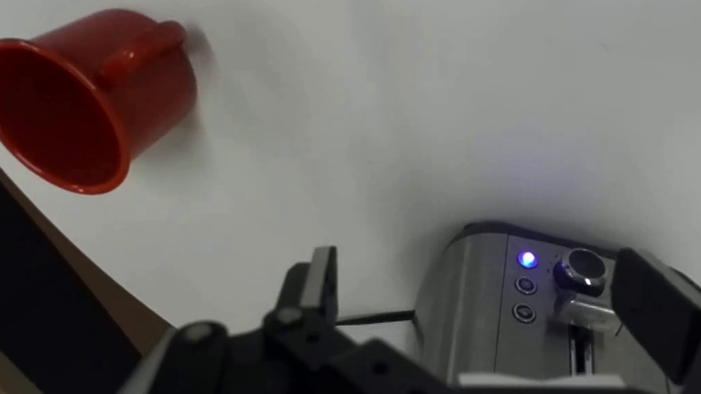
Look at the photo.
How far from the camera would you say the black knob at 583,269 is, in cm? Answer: The depth is 24.4 centimeters.
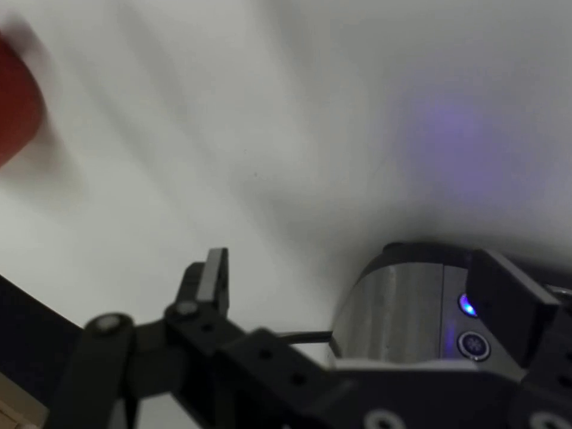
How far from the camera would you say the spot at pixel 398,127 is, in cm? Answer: The depth is 17.7 centimeters.
